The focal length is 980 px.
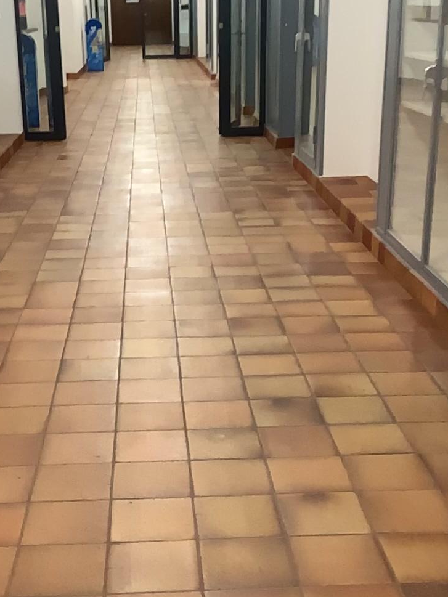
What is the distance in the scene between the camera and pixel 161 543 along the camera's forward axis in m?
2.69

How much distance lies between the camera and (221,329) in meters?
4.40

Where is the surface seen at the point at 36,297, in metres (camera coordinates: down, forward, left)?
(0.00, 4.87, 0.93)

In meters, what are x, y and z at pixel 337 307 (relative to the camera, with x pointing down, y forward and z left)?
(0.04, 4.70, -0.53)

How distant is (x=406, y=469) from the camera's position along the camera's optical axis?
3108 millimetres

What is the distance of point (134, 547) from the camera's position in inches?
105

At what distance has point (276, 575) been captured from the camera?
8.29ft

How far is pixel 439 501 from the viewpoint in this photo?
9.54 feet

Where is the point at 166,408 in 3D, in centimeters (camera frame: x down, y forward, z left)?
(40, 358, 21)

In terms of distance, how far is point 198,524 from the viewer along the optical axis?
278 centimetres

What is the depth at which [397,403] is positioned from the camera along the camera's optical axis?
360cm

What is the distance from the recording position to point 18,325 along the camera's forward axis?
14.7 ft
